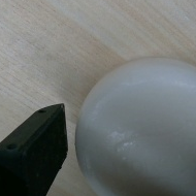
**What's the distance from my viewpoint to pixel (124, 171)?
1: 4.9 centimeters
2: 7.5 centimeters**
2

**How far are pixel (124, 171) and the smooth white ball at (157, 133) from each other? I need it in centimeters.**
1.7 centimeters

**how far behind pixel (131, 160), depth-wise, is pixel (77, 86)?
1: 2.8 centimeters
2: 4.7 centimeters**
2

